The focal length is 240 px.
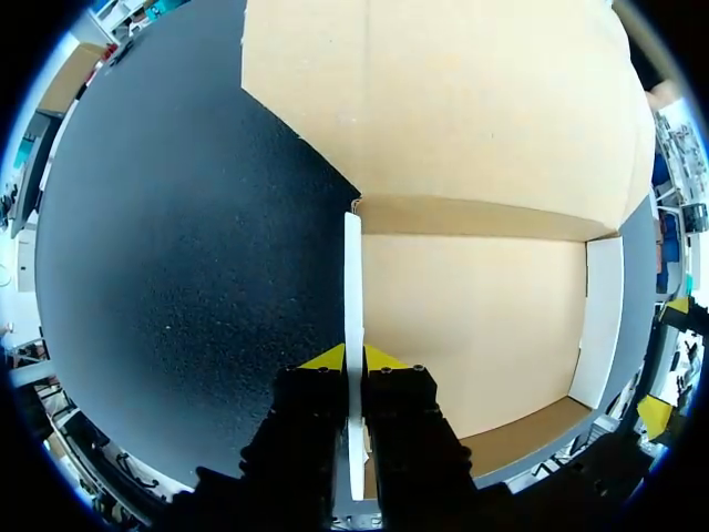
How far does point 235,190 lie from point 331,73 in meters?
0.098

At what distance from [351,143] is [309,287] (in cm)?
7.9

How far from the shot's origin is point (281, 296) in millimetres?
111

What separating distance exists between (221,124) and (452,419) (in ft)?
0.760

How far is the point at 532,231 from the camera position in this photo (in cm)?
11.5

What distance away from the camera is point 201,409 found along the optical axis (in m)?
0.103

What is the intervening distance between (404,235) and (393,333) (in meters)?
0.048

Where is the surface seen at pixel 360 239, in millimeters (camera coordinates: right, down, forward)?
(2, -9, 99)

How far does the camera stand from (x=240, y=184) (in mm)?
111

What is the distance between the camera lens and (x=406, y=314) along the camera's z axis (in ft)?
0.359

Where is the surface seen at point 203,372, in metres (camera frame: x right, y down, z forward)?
(-0.091, 0.067, 0.105)

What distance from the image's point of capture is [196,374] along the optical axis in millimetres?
104

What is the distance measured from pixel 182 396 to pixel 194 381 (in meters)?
0.021

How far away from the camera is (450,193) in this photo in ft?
0.375

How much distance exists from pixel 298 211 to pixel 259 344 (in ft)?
0.234

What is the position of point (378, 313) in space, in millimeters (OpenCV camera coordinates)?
(10, 25, 109)

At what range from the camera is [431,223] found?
0.111 metres

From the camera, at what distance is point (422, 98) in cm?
11.9
